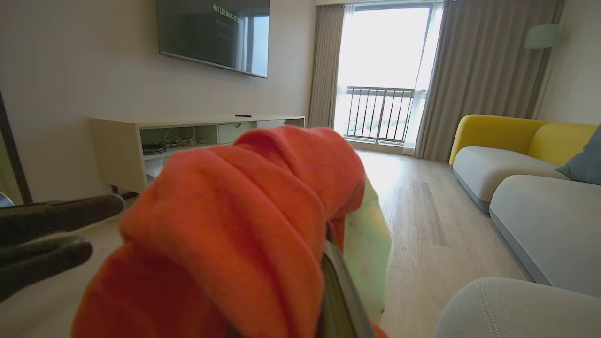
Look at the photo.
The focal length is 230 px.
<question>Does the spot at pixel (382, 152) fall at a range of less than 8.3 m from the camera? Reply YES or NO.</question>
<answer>YES</answer>
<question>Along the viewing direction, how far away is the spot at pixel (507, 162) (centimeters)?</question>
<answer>around 150.6 cm</answer>
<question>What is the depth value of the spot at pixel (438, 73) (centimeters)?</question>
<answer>around 303.5 cm</answer>
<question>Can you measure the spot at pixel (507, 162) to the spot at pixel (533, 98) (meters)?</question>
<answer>around 2.012 m</answer>
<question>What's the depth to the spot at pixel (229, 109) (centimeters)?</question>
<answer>around 214.9 cm</answer>
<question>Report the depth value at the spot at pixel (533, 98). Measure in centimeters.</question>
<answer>around 267.9 cm</answer>
